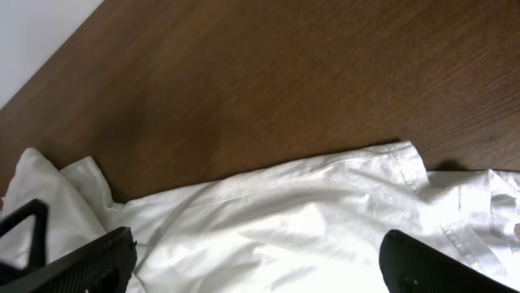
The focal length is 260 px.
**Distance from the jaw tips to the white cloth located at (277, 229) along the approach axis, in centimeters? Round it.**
15 cm forward.

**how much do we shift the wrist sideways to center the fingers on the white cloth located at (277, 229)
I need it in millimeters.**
Looks like 20 mm to the right.

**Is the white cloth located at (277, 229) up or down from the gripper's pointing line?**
The gripper should go down.

